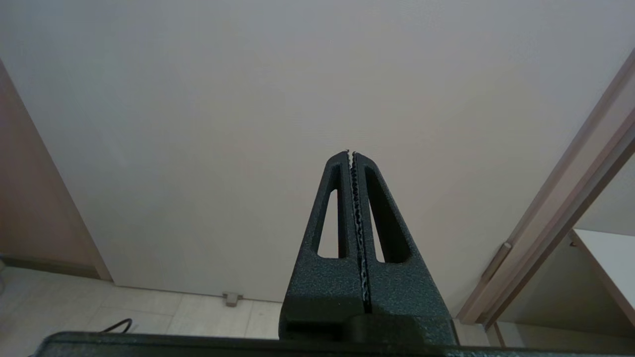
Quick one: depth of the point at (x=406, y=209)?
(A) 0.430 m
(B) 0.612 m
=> B
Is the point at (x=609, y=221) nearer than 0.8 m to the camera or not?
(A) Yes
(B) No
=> A
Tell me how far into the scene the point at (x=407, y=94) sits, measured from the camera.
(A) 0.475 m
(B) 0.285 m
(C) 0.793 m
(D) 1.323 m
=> A
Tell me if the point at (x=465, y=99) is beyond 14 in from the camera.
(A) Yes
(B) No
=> A
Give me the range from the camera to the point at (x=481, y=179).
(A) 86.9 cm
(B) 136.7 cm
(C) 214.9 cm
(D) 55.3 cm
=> D
